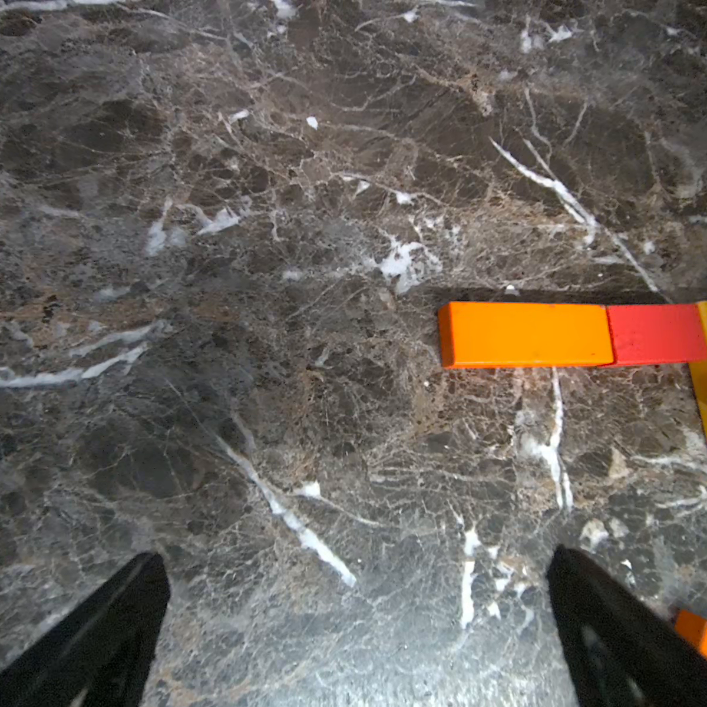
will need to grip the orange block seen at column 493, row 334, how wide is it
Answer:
3.0 cm wide.
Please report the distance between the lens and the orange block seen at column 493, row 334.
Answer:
Maybe 19.2 cm.
